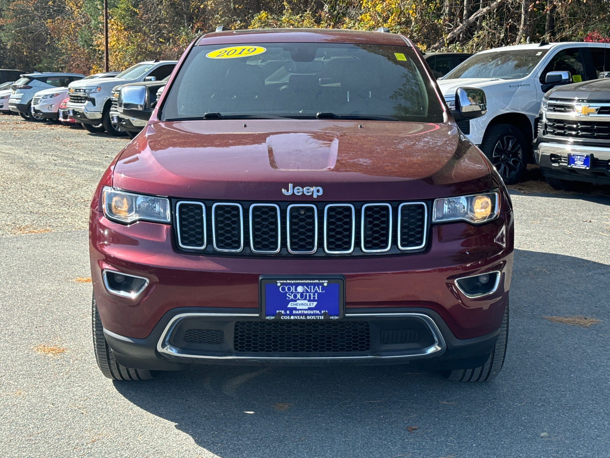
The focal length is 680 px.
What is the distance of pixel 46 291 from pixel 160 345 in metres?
2.29

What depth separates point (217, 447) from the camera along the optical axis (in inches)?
109

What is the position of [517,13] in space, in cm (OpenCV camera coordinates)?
(545, -552, 1744)

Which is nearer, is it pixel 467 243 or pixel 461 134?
pixel 467 243

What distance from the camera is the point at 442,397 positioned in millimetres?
3254

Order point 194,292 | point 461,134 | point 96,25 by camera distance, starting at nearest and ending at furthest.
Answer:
1. point 194,292
2. point 461,134
3. point 96,25

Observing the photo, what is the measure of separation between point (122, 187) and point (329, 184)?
2.94 ft

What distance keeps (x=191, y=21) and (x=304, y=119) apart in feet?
117

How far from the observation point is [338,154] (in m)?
3.02

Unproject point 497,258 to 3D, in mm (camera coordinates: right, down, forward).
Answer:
(821, 126, 2896)

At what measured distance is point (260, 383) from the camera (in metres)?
3.38

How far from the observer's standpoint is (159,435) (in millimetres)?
2869

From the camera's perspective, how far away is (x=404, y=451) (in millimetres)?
2746

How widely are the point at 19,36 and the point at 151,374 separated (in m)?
58.3

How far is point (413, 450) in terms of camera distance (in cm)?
275

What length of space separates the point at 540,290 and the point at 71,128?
17.5 meters

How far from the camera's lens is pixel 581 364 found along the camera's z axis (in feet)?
12.0

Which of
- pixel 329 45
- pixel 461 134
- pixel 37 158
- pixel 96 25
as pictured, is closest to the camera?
pixel 461 134

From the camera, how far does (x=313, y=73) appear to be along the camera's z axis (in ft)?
13.7

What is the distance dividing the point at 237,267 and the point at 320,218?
1.28 ft

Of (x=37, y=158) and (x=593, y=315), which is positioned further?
(x=37, y=158)

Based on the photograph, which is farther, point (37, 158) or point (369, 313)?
point (37, 158)

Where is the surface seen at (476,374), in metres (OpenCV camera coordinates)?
(0.84, 0.71, 3.31)
